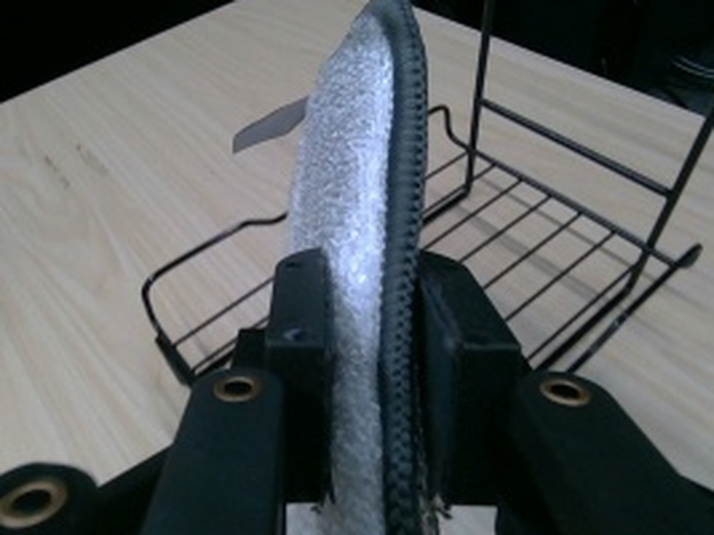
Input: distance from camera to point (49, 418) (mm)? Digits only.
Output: 270
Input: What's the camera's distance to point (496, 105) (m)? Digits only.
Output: 0.297
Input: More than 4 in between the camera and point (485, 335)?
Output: no
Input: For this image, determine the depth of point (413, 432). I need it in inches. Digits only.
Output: 3.3
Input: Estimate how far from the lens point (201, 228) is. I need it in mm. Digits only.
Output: 350
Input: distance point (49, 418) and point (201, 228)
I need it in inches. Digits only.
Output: 5.4
